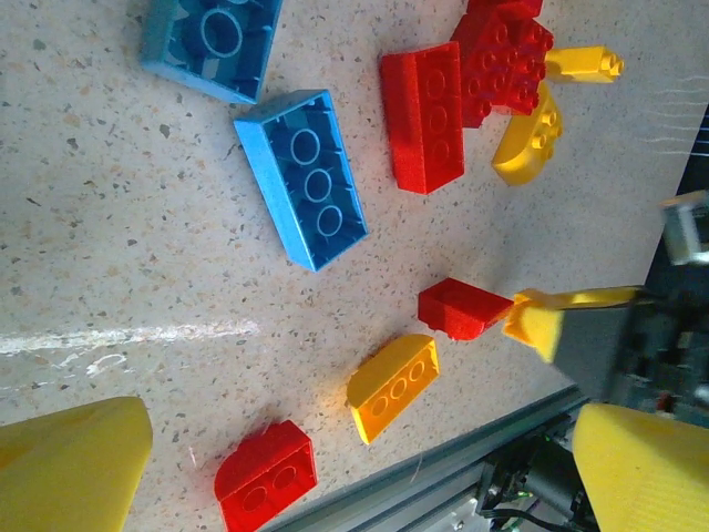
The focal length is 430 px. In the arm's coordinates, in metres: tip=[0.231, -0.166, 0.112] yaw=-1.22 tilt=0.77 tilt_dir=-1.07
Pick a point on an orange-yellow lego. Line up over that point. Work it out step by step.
Orange-yellow lego: pixel (393, 386)
Spot straight below the gripper: (175, 286)
Offset right in the image ≈ 0.101 m
Offset up in the image ≈ -0.086 m
Image right, in the arm's axes = (cos(yaw), sin(yaw)) = (cos(-1.22), sin(-1.22)) = (0.344, -0.939)
Image up, in the arm's axes = (-sin(yaw), cos(yaw)) = (0.939, 0.344)
Move = offset right × image right + offset up × image up = 0.101 × (0.344, -0.939) + (-0.086) × (0.939, 0.344) = (-0.046, -0.124) m
Target = tip + move = (0.231, -0.166) + (-0.046, -0.124) = (0.185, -0.290) m
Length of the move = √((-0.046)² + (-0.124)²) = 0.132 m
Lined up to begin with (within 0.02 m)? 0.132 ≥ 0.02, so no
